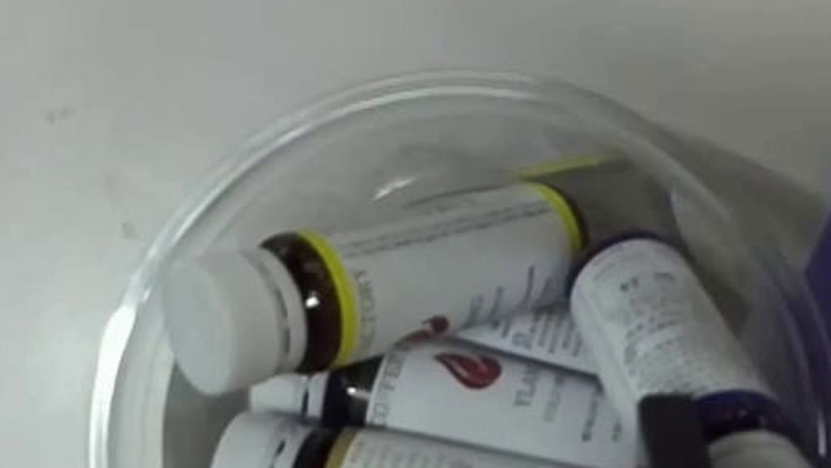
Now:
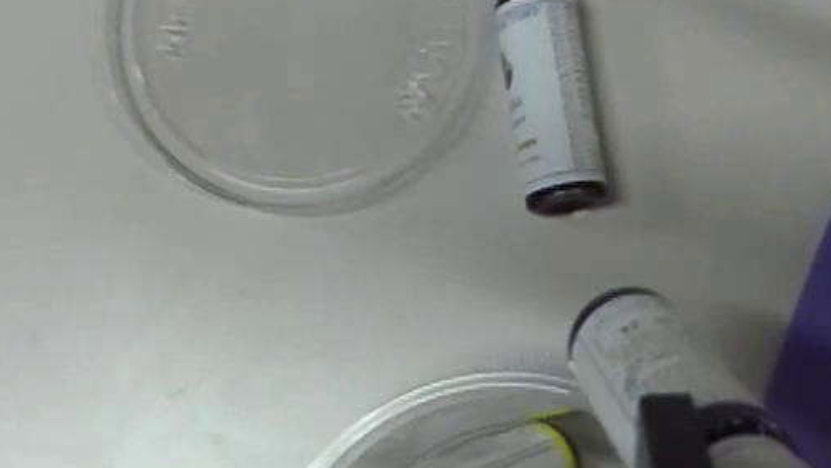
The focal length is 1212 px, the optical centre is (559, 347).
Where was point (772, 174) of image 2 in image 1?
out of view
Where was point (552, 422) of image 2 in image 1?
[549, 182]
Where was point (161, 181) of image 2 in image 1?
out of view
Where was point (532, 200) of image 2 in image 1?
out of view
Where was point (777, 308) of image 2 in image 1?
out of view
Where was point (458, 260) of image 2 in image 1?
out of view
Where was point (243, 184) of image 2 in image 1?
out of view
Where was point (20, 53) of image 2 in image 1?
out of view
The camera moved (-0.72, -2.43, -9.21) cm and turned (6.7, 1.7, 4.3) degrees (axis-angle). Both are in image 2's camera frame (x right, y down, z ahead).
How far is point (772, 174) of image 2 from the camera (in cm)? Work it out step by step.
Same point in image 1: out of view, so can't triangulate
Estimated depth ≈ 36.1 cm
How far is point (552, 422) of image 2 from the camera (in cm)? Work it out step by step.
Same point in image 1: (549, 182)
Lens distortion: small
Corrected for the turn = (549, 182) rotated by (-6.7, -1.7, -4.3) degrees = (506, 327)
Parallax in y = 327 - 422 = -95 px
Pixels from centre = 327 - 347 = -20 px
Depth = (focal length · move down - pixels from centre · move ahead) / parallax = (1212 · (-2.43) - (-20) · (-9.21)) / (-95) = (-2945.16 - 184.2) / (-95) = -3129.36 / (-95) = 32.9 cm
